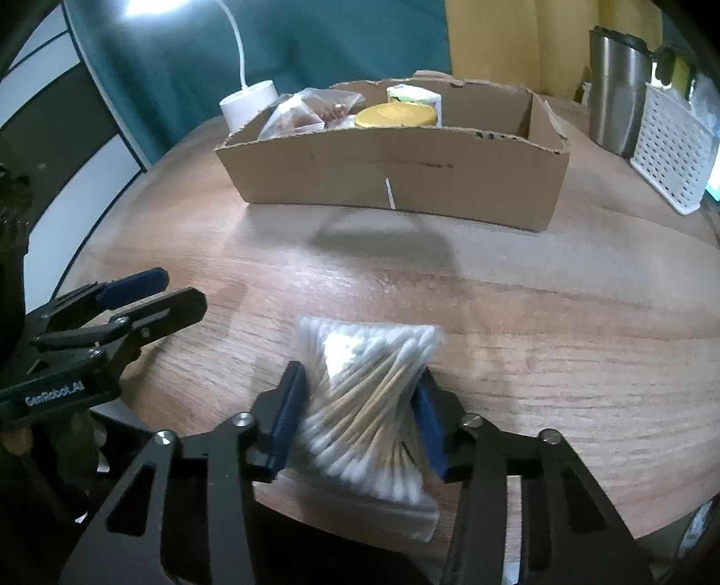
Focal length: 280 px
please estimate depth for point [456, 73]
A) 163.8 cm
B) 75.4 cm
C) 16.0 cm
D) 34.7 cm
D
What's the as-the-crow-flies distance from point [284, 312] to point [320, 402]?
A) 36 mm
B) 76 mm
B
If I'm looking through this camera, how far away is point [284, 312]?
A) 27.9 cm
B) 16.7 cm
B
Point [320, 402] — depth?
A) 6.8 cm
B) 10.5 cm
B
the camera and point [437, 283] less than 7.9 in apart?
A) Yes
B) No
A
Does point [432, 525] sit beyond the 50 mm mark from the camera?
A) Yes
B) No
A
